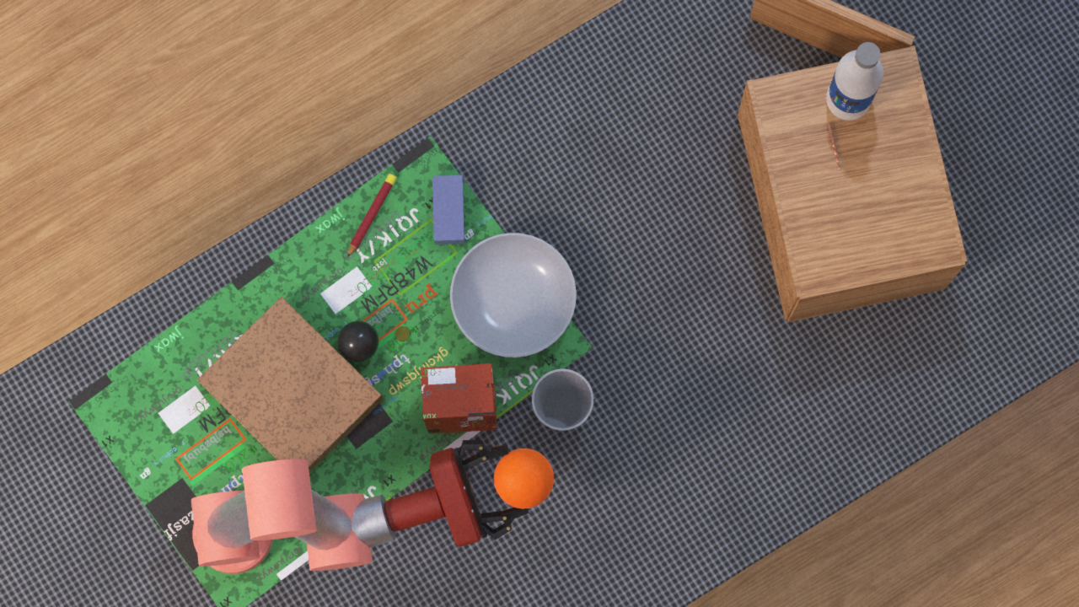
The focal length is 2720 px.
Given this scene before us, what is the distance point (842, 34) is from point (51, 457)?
1231 millimetres

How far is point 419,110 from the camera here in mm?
4721

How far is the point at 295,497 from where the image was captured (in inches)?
131.46

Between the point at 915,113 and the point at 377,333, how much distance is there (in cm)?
79.7

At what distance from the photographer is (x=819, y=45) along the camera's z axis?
3.821 metres

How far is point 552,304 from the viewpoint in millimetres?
3767

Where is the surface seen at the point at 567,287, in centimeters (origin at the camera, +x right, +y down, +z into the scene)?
(3.9, -2.3, 375.2)

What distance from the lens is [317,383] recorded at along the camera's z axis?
3712 millimetres

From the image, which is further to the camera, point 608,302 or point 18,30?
point 18,30

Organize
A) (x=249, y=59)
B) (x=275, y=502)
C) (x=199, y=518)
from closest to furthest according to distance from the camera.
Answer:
(x=275, y=502), (x=199, y=518), (x=249, y=59)

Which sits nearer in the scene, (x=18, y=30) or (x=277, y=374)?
(x=277, y=374)

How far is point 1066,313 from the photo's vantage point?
3.770 m

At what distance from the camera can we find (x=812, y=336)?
12.359 feet

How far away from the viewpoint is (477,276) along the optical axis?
377.1 cm

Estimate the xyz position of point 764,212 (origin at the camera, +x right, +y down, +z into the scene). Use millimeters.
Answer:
(310, -125, 3742)

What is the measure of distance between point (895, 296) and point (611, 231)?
1.322ft

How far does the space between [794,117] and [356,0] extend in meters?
1.340
